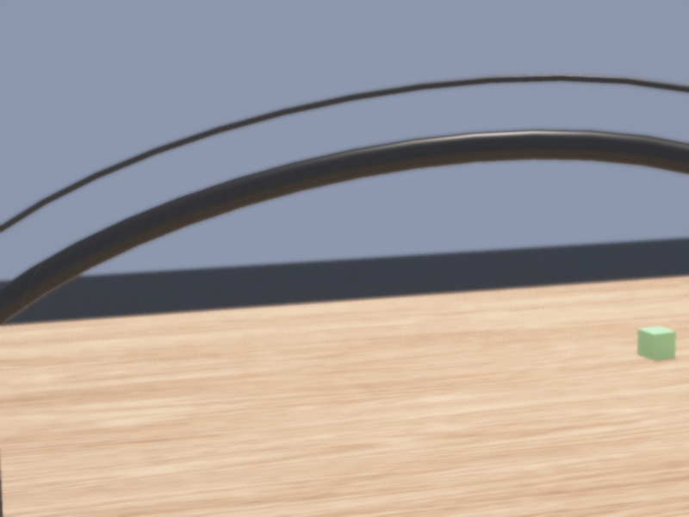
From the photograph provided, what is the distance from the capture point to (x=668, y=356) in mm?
1033

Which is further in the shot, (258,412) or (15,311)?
(258,412)

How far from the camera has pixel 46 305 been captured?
466.6 cm

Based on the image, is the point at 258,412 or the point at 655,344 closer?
the point at 258,412

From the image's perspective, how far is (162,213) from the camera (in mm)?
641

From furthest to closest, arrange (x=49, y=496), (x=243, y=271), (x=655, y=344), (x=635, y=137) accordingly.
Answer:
(x=243, y=271) > (x=655, y=344) > (x=49, y=496) > (x=635, y=137)

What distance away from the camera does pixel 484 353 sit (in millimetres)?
1048

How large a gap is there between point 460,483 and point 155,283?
426.1 centimetres

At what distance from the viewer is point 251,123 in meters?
0.684

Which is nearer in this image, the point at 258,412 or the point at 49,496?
the point at 49,496

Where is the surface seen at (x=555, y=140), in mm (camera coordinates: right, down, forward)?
(84, -47, 633)

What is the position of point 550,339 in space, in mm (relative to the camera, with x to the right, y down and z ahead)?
(142, 55, 1090)

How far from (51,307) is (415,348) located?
145.42 inches

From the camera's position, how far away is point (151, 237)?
2.110ft

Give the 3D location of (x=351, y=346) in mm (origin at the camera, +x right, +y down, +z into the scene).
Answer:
(5, 60, 1067)

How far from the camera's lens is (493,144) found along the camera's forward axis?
63.5 centimetres

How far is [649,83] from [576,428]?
281 millimetres

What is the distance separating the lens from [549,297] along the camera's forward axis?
48.40 inches

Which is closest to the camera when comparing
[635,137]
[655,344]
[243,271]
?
[635,137]

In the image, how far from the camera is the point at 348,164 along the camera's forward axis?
63.8 cm

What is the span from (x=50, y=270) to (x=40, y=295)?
0.012 meters

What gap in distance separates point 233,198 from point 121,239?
0.049 metres

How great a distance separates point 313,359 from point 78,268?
1.327 ft
